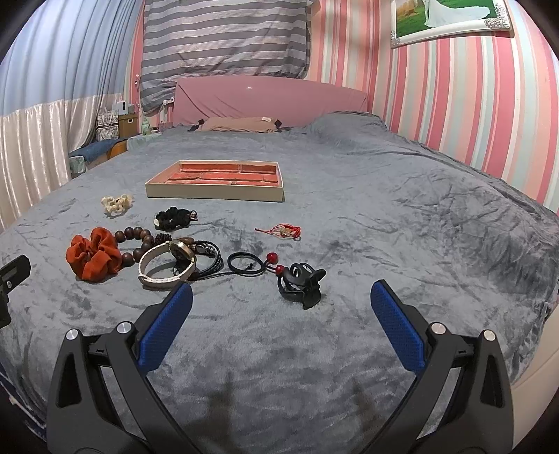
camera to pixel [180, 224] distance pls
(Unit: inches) About 13.7 in.
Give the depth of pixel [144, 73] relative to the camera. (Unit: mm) About 1537 mm.
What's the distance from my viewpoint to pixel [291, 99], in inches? About 72.8 in.
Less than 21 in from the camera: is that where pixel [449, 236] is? Yes.
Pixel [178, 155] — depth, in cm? About 83.2 cm.
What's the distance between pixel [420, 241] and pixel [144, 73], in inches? About 103.2 in.
